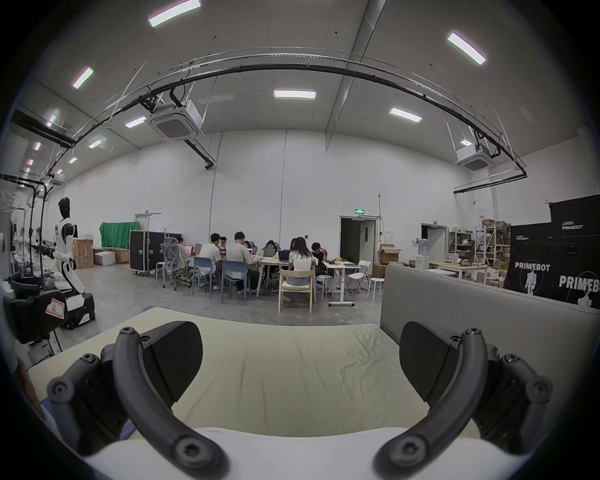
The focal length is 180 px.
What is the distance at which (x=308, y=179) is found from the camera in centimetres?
615.9

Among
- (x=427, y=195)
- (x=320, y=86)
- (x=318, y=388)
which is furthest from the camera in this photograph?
(x=427, y=195)

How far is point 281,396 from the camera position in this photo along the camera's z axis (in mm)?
562

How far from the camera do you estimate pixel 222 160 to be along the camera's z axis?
5.965 meters

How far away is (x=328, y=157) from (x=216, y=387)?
6.963 m

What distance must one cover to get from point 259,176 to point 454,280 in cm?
637.5

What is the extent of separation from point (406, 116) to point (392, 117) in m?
0.505

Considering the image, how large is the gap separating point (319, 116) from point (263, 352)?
6.732 metres

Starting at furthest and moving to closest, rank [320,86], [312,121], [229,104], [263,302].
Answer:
[312,121]
[229,104]
[320,86]
[263,302]

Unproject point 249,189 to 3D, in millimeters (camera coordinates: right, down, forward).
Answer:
(-1776, -1813, 6024)

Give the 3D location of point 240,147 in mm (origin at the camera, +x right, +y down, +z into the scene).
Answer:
(-2292, -3594, 6012)

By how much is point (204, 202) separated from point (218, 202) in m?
0.593

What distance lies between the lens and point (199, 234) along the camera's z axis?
589.1cm

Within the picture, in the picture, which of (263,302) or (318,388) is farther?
(263,302)

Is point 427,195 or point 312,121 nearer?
point 312,121

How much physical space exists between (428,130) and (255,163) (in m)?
6.869

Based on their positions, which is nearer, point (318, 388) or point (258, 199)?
point (318, 388)

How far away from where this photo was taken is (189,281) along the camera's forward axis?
378.6 centimetres

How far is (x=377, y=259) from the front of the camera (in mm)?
6276

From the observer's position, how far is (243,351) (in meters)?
0.887

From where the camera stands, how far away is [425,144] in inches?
229.44

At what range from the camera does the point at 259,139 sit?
6060 mm

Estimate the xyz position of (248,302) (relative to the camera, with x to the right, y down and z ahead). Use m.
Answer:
(-0.967, 1.172, 3.155)
